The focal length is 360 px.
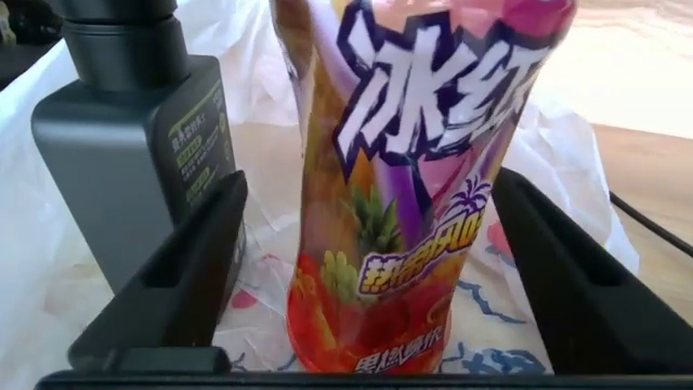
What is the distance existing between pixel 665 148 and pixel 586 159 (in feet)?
0.761

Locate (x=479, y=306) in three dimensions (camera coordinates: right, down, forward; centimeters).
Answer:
(6.6, 5.6, 17.8)

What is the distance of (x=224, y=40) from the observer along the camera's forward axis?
206mm

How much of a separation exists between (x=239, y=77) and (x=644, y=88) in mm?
377

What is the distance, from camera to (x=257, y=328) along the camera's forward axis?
0.160 m

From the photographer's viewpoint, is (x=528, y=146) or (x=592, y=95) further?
(x=592, y=95)

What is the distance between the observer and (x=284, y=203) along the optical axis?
0.723ft

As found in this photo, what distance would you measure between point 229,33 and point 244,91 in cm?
4.0

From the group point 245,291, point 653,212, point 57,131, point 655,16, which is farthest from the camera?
point 655,16

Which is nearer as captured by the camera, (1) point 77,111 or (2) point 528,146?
(1) point 77,111

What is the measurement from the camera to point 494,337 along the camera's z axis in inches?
6.43

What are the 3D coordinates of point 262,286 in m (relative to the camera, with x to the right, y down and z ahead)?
(-0.042, 0.047, 0.178)

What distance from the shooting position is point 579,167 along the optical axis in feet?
0.590

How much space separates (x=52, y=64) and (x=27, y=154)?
0.115 feet

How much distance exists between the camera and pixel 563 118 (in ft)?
0.654

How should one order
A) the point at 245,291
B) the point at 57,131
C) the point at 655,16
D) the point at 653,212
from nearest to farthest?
the point at 57,131, the point at 245,291, the point at 653,212, the point at 655,16

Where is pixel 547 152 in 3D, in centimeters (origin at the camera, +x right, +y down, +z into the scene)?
(11.0, -2.3, 19.4)

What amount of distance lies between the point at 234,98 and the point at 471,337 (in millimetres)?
197

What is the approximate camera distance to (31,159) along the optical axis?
0.117m

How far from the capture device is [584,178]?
0.176 m

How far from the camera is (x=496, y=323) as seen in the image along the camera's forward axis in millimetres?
170

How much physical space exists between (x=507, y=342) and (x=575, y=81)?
1.028ft

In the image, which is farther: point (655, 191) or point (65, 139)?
point (655, 191)
